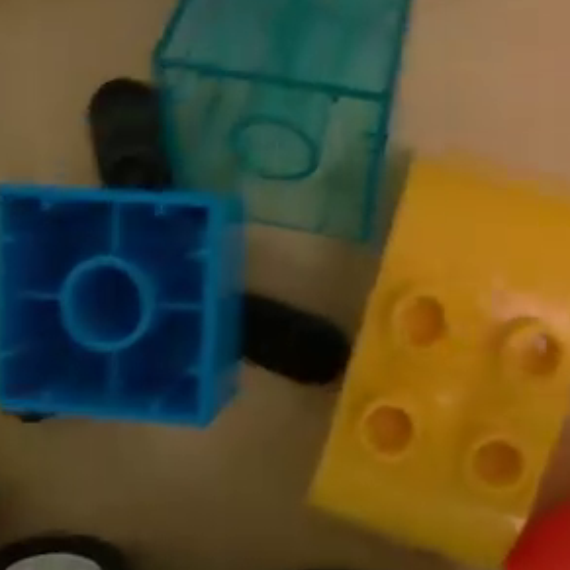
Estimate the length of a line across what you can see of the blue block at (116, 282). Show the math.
Physical span: about 3.2 cm
Opposite edges: (111, 419), (120, 190)
Span in pixels = sqrt((120 - 111)^2 + (419 - 190)^2) = 229 px
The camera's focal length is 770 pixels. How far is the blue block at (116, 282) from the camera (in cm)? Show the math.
Distance from the camera = focal length * physical span / span in pixels = 770 * 3.2 / 229 = 10.8 cm
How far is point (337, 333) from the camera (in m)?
0.13
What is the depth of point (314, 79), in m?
0.10
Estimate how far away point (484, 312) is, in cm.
10.9
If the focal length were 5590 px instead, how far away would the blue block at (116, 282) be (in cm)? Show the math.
Distance from the camera = focal length * physical span / span in pixels = 5590 * 3.2 / 229 = 78.1 cm
